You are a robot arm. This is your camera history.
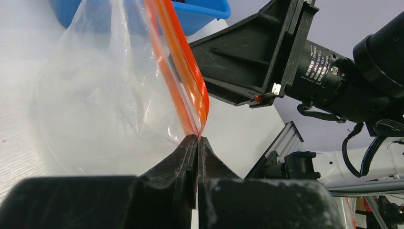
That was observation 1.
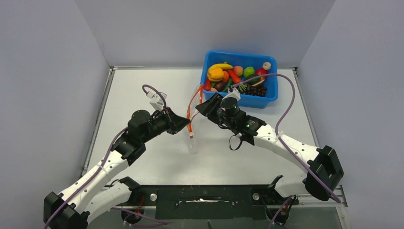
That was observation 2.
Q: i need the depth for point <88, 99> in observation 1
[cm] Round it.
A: 36
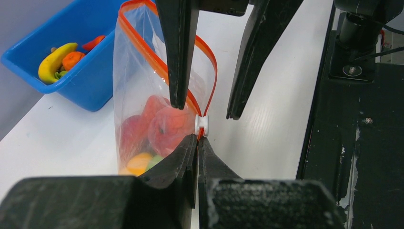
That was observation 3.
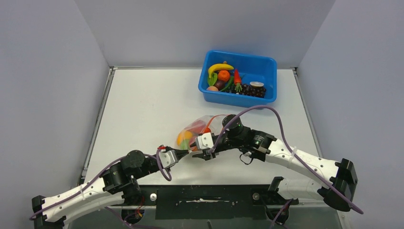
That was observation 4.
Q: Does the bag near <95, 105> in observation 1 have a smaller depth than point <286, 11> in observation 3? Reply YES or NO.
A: NO
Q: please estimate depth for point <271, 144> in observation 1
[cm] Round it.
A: 66
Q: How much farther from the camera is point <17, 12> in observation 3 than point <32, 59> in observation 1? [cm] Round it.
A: 22
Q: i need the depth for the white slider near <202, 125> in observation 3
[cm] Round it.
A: 14
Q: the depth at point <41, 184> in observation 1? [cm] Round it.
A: 3
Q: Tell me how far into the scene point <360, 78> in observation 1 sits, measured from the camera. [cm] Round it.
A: 19
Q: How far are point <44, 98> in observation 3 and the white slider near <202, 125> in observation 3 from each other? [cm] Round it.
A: 65
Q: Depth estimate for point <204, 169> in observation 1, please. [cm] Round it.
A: 9
